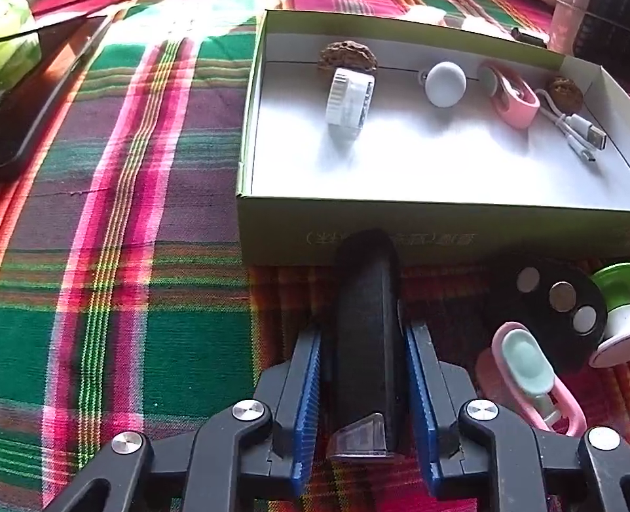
Q1. Is the black clipper near (365, 329) at a shallower depth than the spot at pixel (443, 329)? Return a boolean.
A1. true

Q2. Give me the depth of the black disc near (555, 309). A rough figure will do.
A2. I'd estimate 5 in.

Q3. How far into the scene is the spot at pixel (625, 389), counting from the camera? A rough figure will do.
A3. It's about 5 in away.

Q4. What's the depth of the plaid cloth near (101, 309) in this frame? A rough figure will do.
A4. About 5 in from the camera.

Q5. Give the depth of the pink clip near (532, 375) relative to the camera. A rough figure will do.
A5. Estimated at 4 in.

